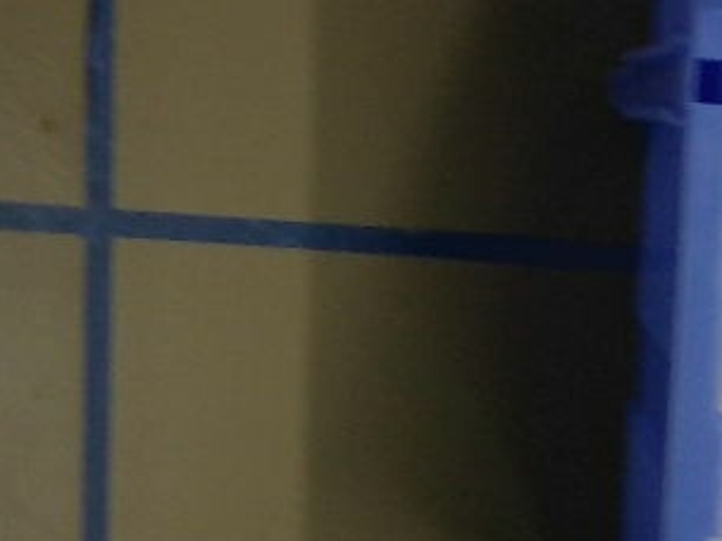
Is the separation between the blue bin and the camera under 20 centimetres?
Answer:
No.
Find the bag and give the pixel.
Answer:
Not in frame.
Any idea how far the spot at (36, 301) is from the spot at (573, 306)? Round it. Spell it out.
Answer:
Nineteen centimetres.
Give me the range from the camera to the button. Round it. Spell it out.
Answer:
Not in this picture.
